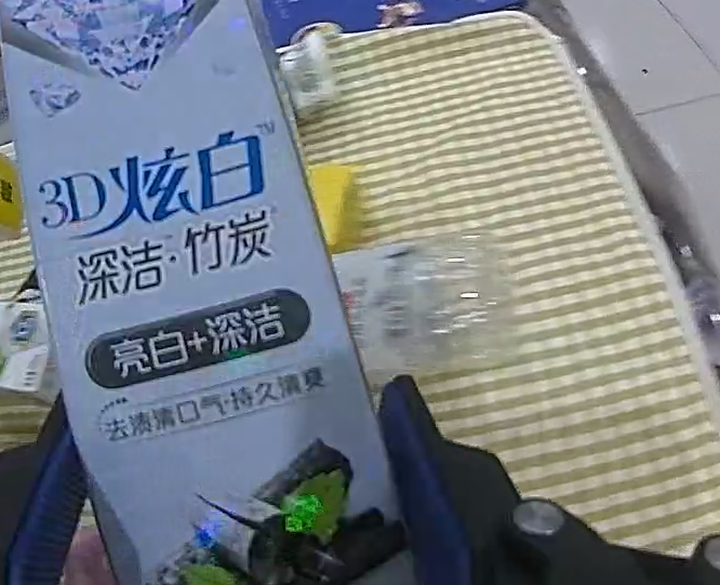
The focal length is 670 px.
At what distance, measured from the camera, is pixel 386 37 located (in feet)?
1.43

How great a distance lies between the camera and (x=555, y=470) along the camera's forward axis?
0.886 ft

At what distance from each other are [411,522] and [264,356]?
36 mm

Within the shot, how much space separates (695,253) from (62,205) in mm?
313

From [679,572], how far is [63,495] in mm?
91

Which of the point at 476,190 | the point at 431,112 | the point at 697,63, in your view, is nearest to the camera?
the point at 476,190

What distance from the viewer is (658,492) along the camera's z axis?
0.25 m

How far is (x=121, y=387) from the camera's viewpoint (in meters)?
0.10

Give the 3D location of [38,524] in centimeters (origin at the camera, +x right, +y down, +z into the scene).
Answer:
(-4.3, 3.4, 8.1)

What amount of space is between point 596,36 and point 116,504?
1.71 meters

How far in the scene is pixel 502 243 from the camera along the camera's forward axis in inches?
13.44

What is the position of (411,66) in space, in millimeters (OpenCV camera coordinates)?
(38, -151, 433)

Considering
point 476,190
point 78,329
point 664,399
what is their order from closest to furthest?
point 78,329, point 664,399, point 476,190

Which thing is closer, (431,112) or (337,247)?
(337,247)

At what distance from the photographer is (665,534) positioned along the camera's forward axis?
24.2 cm

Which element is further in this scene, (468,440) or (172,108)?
(468,440)

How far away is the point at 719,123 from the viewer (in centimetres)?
129.0

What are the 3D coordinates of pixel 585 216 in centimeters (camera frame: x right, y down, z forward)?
(12.0, -3.7, 33.6)

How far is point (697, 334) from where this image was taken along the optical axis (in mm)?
285

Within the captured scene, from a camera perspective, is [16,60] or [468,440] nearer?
[16,60]

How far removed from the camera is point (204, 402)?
0.10m

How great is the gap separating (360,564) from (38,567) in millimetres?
51

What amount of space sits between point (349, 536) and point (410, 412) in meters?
0.02
